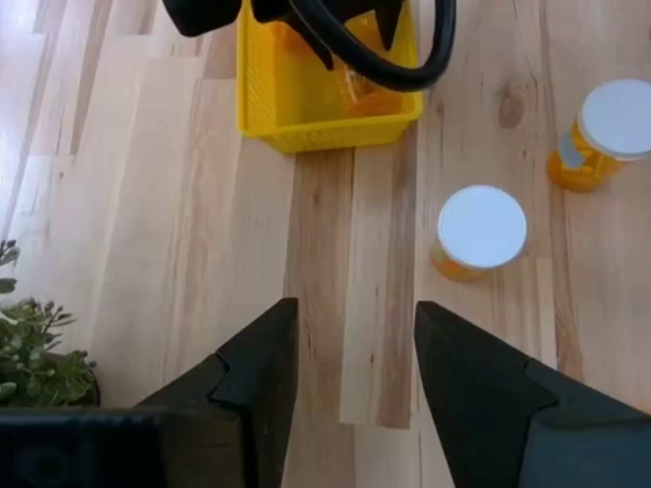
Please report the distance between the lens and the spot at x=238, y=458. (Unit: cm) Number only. 5.5
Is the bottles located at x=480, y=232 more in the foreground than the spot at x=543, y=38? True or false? true
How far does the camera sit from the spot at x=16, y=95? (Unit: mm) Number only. 371
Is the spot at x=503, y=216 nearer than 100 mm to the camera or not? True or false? false
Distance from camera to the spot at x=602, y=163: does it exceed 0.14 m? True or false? true
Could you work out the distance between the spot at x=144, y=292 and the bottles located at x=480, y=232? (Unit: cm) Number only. 23.0
